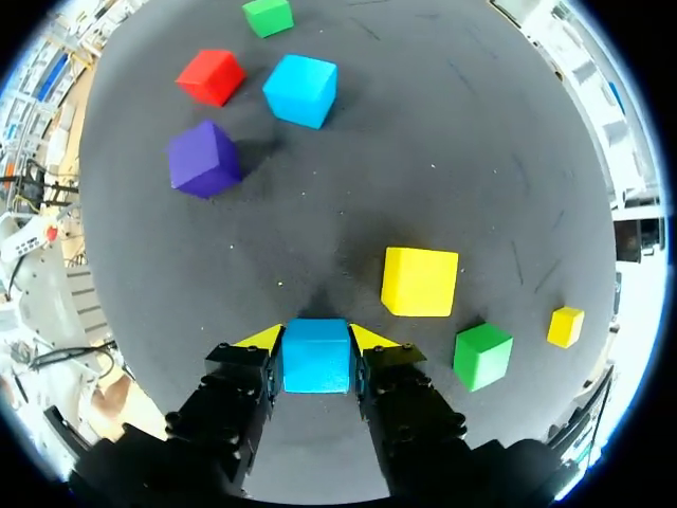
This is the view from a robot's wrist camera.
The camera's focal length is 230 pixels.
| farther item, the surface at [414, 142] vs the yellow cube seen at [420, 280] | the surface at [414, 142] |
| sensor-to-purple cube seen at [203, 159] distance | 0.091 m |
| sensor-to-green cube seen at [482, 356] distance | 0.090 m |
| the surface at [420, 272] camera distance | 0.090 m |
| camera depth of the blue cube seen at [315, 357] | 0.085 m |
| farther from camera (the red cube seen at [211, 76] vs the surface at [162, 166]) | the surface at [162, 166] |
| the surface at [326, 192] depth value | 0.120 m |
| the surface at [255, 393] distance to camera | 0.060 m |
